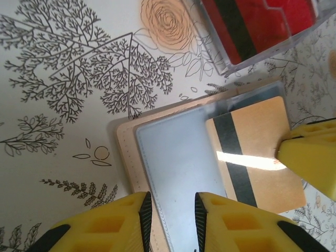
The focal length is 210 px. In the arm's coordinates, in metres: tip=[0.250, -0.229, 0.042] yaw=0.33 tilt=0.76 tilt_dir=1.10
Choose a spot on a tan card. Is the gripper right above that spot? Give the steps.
Tan card: pixel (257, 136)
Going straight down, the gripper lands at: (145, 188)
Offset right in the image ≈ 0.074 m
Offset up in the image ≈ 0.028 m
Image right, in the arm's axes = (cos(yaw), sin(yaw)) = (cos(0.33), sin(0.33)) = (0.946, 0.324)
Image up, in the arm's axes = (-sin(yaw), cos(yaw)) = (-0.324, 0.946)
Move = offset right * image right + offset up * image up = 0.074 * (0.946, 0.324) + 0.028 * (-0.324, 0.946) = (0.061, 0.050) m
New position = tip + move = (0.250, -0.229) + (0.061, 0.050) = (0.311, -0.179) m
Distance to move = sqrt(0.061^2 + 0.050^2) = 0.079 m
Lined up (within 0.02 m)? 0.079 >= 0.02, so no
